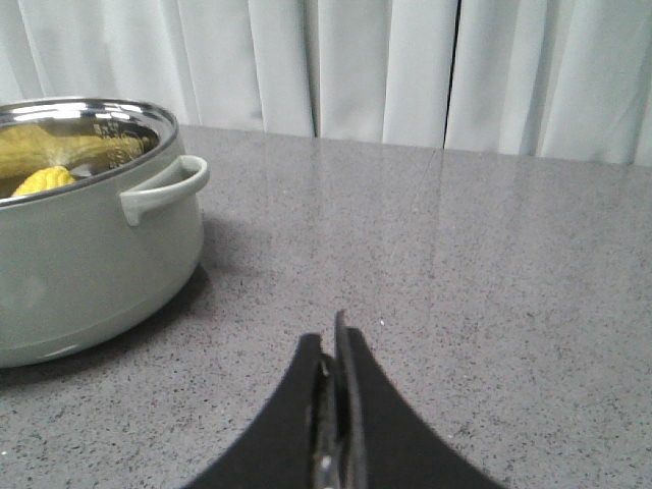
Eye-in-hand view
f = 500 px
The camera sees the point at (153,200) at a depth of 0.331 m.
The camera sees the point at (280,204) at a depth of 0.589 m.
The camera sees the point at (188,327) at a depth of 0.399 m.
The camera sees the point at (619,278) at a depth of 0.446 m.
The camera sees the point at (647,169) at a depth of 0.653 m.
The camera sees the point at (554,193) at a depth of 0.599 m.
